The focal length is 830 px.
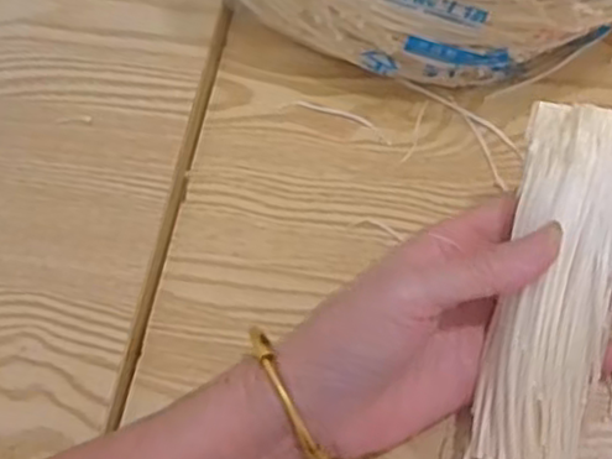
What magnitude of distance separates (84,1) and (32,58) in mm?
43

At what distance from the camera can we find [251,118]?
433mm

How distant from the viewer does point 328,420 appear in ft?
0.990

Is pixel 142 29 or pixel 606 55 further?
pixel 142 29

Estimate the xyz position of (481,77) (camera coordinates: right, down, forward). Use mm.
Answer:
(87, -75, 403)

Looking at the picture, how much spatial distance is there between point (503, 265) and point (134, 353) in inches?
7.18

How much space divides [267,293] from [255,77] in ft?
0.399

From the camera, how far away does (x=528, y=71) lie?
0.408 metres

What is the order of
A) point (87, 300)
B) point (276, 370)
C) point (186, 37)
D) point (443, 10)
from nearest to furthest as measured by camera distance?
point (276, 370), point (443, 10), point (87, 300), point (186, 37)

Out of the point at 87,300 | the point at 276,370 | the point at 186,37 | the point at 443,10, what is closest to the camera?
the point at 276,370

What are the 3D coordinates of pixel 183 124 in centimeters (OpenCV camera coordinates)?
(-6.0, -5.2, 42.3)

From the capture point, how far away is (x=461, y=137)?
40.0cm

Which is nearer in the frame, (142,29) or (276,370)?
(276,370)

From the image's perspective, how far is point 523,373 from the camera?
0.971ft

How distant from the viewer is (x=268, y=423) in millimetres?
308

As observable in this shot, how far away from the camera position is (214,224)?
410mm

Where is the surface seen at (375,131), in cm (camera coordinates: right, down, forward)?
(3.5, -4.9, 41.1)

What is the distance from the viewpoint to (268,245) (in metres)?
0.400

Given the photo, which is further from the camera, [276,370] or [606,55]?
[606,55]

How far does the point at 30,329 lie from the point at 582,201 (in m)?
0.254

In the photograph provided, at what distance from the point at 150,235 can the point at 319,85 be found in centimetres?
11.5

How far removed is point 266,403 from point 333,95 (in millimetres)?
179

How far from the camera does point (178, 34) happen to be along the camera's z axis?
447 mm
